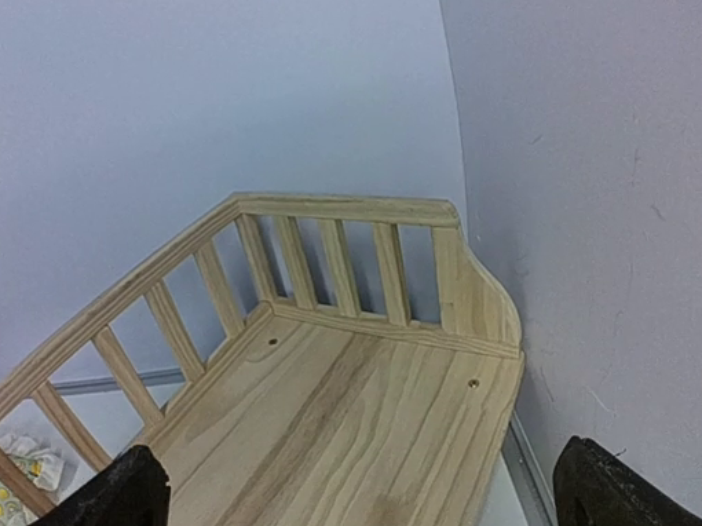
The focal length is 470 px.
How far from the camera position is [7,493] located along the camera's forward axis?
51.7 cm

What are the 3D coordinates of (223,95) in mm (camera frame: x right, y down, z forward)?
(-170, -221, 587)

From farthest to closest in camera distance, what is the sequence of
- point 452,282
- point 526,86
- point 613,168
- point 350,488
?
point 452,282, point 350,488, point 526,86, point 613,168

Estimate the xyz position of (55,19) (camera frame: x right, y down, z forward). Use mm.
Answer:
(-408, -326, 501)

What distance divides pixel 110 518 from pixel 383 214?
44.4cm

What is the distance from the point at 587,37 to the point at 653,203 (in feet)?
0.39

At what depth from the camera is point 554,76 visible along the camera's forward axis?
0.33 m

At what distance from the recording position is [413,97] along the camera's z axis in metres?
0.61

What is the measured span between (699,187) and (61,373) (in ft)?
3.26

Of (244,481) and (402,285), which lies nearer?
(244,481)

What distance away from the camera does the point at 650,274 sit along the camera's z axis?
259 millimetres

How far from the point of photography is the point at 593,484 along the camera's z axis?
3.17 inches

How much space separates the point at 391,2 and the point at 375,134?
18.3 cm

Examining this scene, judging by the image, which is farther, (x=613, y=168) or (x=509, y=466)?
(x=509, y=466)

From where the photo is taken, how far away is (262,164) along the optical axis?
0.64m

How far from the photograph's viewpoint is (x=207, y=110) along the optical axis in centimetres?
59.5

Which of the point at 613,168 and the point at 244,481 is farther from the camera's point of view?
the point at 244,481

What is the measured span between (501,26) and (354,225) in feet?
0.98

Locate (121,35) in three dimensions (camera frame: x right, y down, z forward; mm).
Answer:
(-307, -298, 527)

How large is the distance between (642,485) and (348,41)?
23.48 inches

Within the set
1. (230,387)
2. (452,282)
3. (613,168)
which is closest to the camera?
(613,168)

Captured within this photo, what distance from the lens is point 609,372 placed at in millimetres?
333

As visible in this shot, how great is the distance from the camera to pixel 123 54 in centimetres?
54.1
